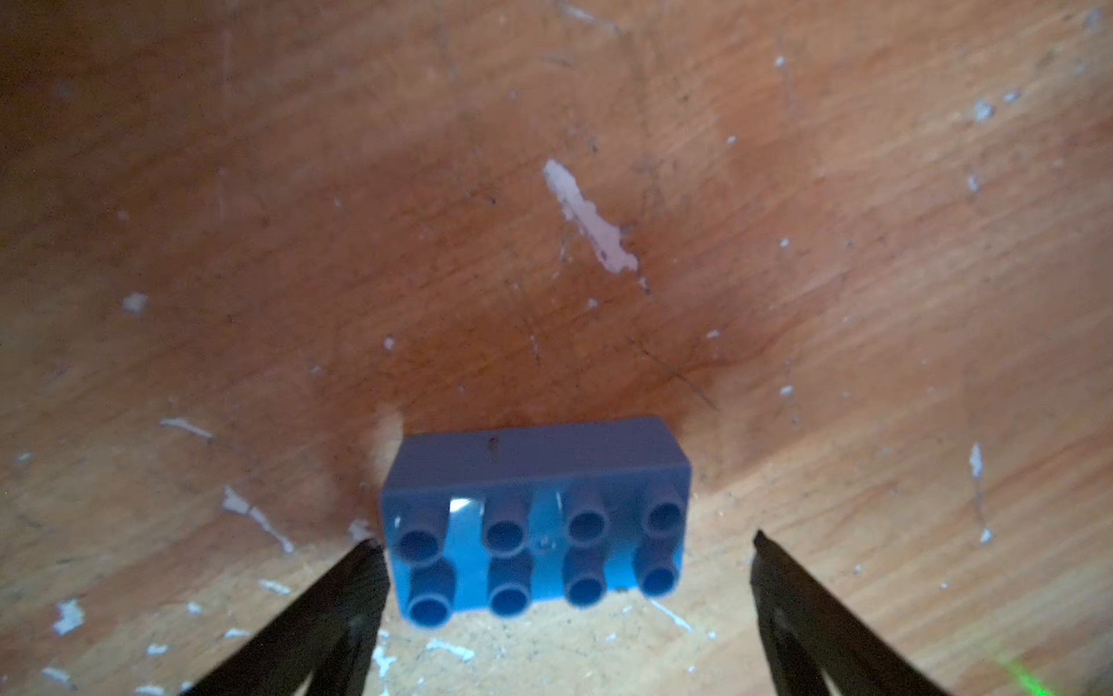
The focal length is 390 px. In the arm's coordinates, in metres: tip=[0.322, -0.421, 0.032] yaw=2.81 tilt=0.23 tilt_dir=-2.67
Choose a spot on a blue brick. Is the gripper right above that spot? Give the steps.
Blue brick: at (523, 515)
Where the gripper would land: (563, 557)
Error right in the picture ≈ -0.010 m
Error up in the picture ≈ 0.022 m
Picture right, in the arm's axes = (cos(yaw), sin(yaw)) = (cos(2.81), sin(2.81)) = (-0.946, 0.326)
Picture up, in the arm's axes = (-sin(yaw), cos(yaw)) = (-0.326, -0.946)
Move = error right × picture right + error up × picture up = -0.010 × (-0.946, 0.326) + 0.022 × (-0.326, -0.946) = (0.002, -0.024) m
New position = tip + move = (0.322, -0.421) + (0.002, -0.024) = (0.324, -0.445) m
Distance to move = √(0.002² + (-0.024)²) = 0.024 m
Lined up (within 0.02 m)? 0.024 ≥ 0.02, so no
